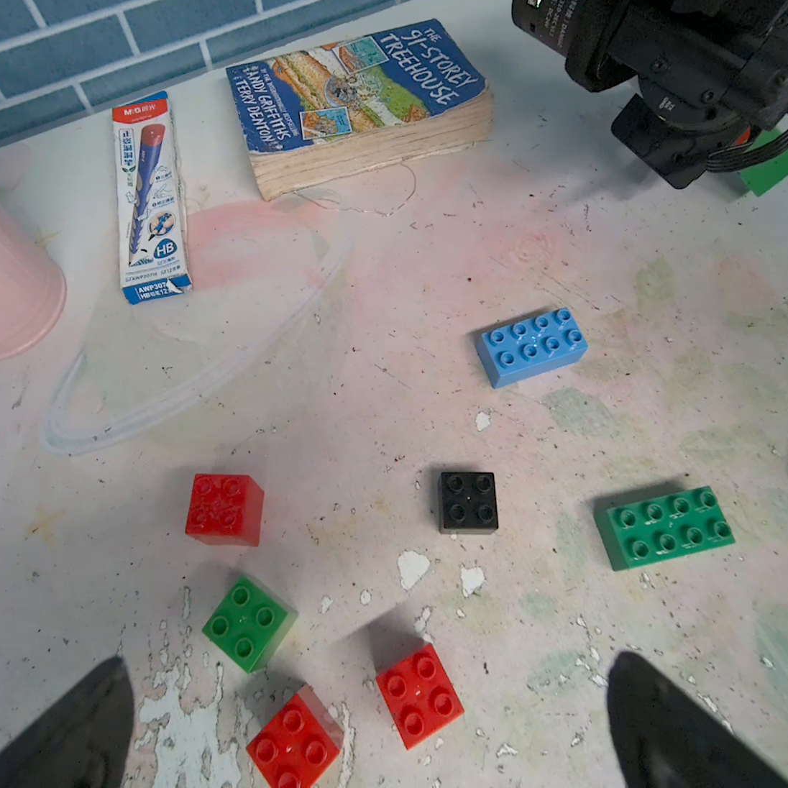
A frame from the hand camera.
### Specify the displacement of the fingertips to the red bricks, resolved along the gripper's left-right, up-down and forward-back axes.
right: 2.4 centimeters; down: 14.0 centimeters; forward: 8.2 centimeters

